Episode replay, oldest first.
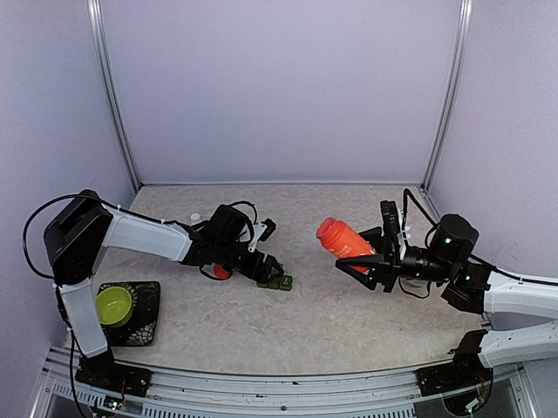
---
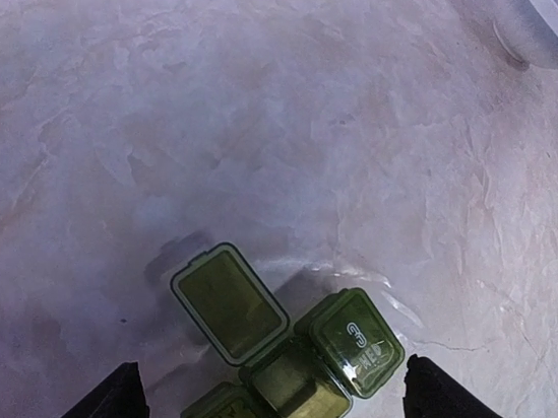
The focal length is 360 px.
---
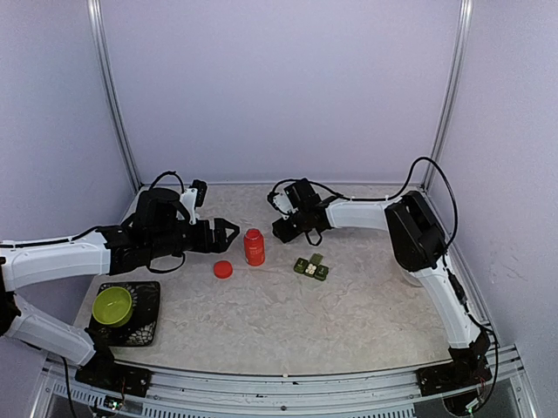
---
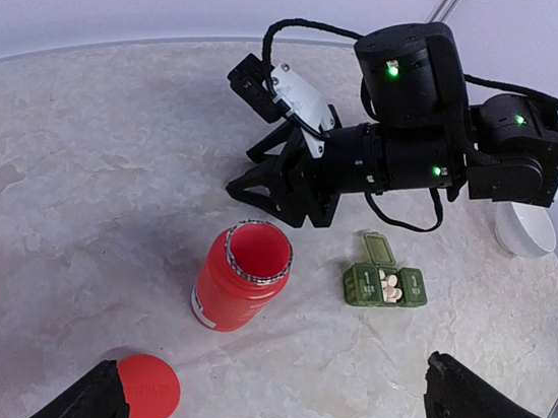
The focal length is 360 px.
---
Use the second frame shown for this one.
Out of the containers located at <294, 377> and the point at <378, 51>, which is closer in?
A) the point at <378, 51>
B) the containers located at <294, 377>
B
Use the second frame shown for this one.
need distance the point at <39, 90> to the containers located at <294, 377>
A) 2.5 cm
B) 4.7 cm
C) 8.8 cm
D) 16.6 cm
D
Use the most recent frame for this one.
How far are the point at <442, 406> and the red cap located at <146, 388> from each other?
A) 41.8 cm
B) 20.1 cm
B
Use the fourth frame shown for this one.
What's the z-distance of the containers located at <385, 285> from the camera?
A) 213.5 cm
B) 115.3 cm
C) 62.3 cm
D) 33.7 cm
D
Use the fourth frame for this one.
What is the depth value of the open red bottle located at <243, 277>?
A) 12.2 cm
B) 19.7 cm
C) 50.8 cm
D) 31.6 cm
B
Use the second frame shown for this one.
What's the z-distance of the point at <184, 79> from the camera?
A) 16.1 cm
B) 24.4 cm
A
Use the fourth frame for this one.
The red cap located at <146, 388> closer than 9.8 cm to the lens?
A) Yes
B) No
B
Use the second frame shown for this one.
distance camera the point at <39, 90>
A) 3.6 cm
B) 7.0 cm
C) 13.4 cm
C
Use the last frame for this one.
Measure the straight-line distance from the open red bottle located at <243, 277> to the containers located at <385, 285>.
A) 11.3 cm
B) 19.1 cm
B
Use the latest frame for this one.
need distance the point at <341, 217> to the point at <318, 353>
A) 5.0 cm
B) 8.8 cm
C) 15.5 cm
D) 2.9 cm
C
